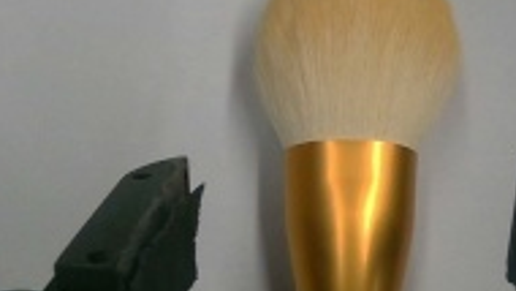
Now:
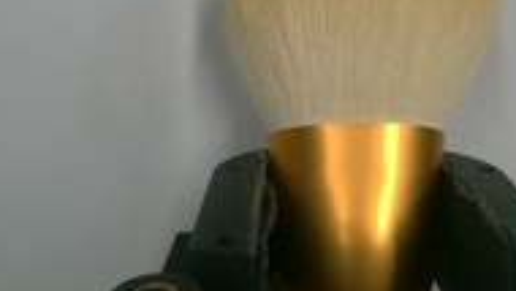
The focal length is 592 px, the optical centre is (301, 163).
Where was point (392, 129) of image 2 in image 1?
[377, 145]
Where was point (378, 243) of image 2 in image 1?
[366, 231]
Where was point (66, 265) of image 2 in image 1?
hidden
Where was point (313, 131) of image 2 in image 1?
[318, 146]
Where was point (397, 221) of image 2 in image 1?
[380, 215]
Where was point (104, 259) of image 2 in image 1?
hidden
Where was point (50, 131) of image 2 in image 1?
[113, 150]
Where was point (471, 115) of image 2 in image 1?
[442, 148]
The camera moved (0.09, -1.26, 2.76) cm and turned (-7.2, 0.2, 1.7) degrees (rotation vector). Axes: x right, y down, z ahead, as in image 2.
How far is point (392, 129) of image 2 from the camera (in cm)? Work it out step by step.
Same point in image 1: (377, 145)
Lens distortion: small
Without the rotation = (377, 145) rotated by (7.2, -0.2, -1.7) degrees = (374, 68)
Shift in y = 68 - 129 = -61 px
Pixels from centre = 68 - 163 = -95 px
Depth = (focal length * move down - pixels from centre * move ahead) / shift = (592 * (-1.26) - (-95) * 2.76) / (-61) = (-745.92 - (-262.2)) / (-61) = -483.72 / (-61) = 7.9 cm
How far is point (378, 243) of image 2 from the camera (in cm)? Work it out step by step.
Same point in image 1: (366, 231)
Lens distortion: small
Without the rotation = (366, 231) rotated by (7.2, -0.2, -1.7) degrees = (364, 154)
Shift in y = 154 - 243 = -89 px
Pixels from centre = 154 - 163 = -9 px
Depth = (focal length * move down - pixels from centre * move ahead) / shift = (592 * (-1.26) - (-9) * 2.76) / (-89) = (-745.92 - (-24.84)) / (-89) = -721.08 / (-89) = 8.1 cm
